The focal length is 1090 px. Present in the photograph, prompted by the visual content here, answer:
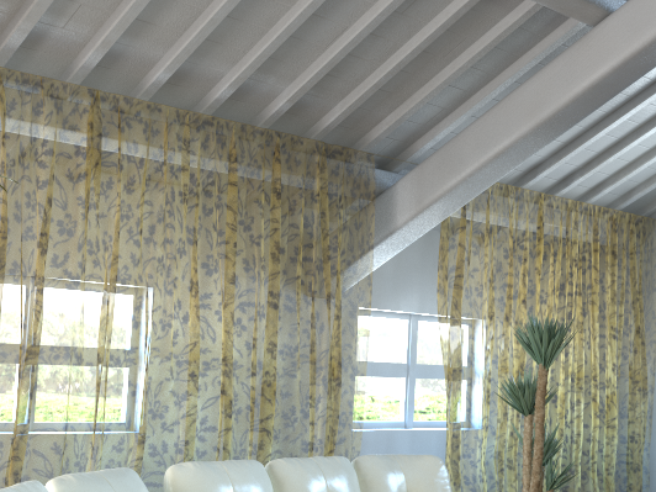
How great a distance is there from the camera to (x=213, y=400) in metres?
11.2

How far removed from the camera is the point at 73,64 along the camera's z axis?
5.84m

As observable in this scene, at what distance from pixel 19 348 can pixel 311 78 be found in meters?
5.35

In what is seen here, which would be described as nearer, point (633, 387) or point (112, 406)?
point (112, 406)

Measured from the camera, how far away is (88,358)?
10.8 metres

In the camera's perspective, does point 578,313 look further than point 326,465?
Yes

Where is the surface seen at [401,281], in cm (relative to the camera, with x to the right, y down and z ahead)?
(58, 28, 858)

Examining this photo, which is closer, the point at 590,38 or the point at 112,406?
the point at 590,38

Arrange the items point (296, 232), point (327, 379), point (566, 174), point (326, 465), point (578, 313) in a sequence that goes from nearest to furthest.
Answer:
point (326, 465), point (566, 174), point (327, 379), point (296, 232), point (578, 313)

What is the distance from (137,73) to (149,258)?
190 inches

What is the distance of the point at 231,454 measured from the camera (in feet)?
33.2

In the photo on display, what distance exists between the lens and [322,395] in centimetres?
1164

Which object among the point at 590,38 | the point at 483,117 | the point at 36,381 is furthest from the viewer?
the point at 36,381

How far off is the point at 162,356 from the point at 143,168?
6.25 ft

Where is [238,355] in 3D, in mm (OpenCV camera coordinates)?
(-933, 1151, 11460)

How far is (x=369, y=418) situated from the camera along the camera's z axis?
8504mm

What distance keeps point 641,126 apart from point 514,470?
11.4 meters

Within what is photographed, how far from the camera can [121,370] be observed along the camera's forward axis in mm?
10577

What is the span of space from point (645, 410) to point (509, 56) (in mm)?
15919

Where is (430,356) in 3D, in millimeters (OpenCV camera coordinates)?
(853, 919, 8999)

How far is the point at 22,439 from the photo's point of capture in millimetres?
13154

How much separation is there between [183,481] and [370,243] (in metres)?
8.47

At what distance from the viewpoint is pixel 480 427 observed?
1247 cm
